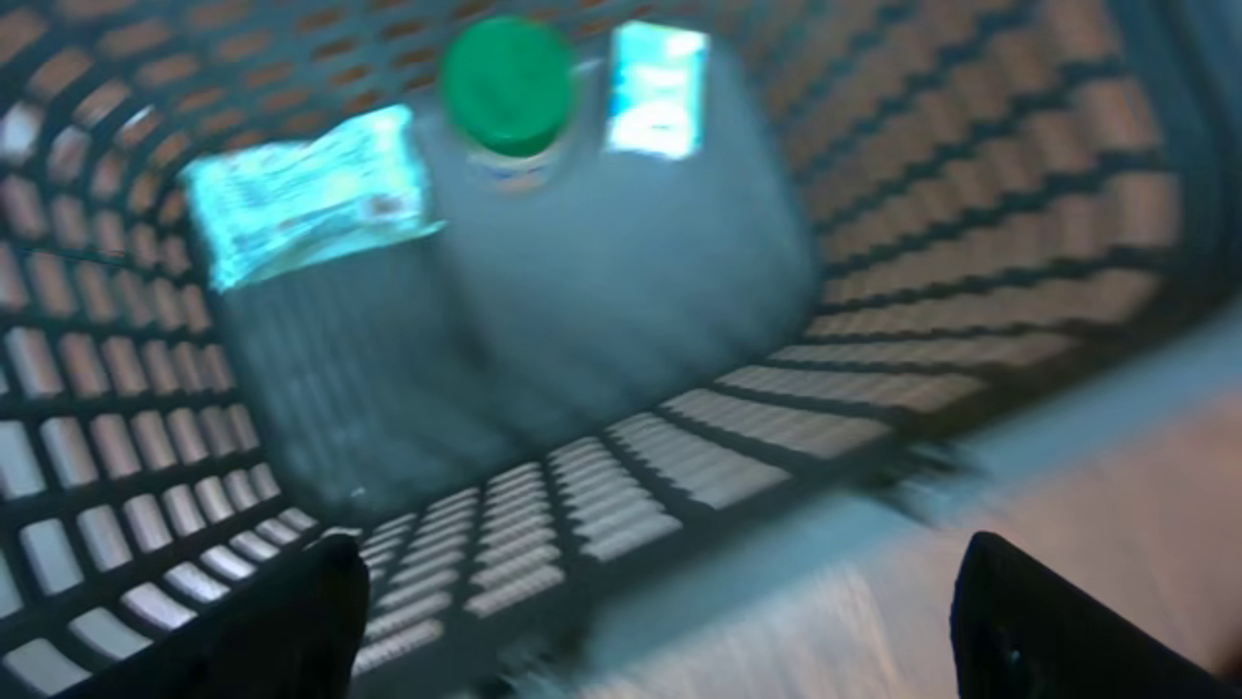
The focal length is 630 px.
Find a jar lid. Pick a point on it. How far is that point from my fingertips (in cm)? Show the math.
Where the fingertips would meet: at (616, 574), depth ≈ 9.5 cm
Jar lid: at (511, 59), depth ≈ 31.3 cm
Forward = object depth − fingertip depth = 31.3 − 9.5 = 21.8 cm
Right of the fingertips ≈ -5.5 cm
Down from the fingertips ≈ -17.9 cm
Straight-line distance = √(forward² + right² + down²) = √(21.8² + (-5.5)² + (-17.9)²) = 28.7 cm
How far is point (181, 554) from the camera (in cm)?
25.5
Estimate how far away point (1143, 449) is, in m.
0.473
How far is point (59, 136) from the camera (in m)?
0.267
